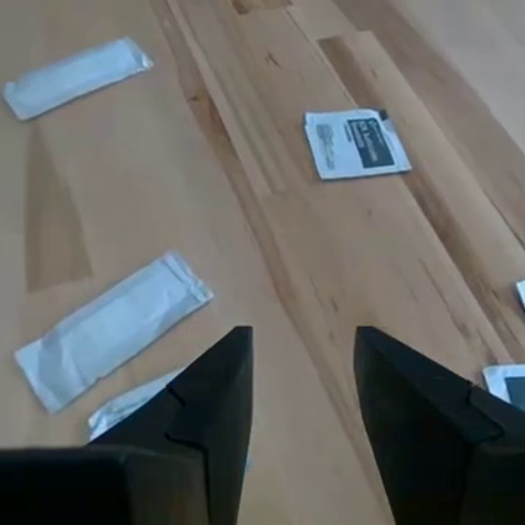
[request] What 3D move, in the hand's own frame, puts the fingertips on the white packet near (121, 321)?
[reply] Left 3.1 in, down 1.9 in and forward 4.0 in
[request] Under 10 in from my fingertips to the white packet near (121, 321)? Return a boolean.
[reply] True
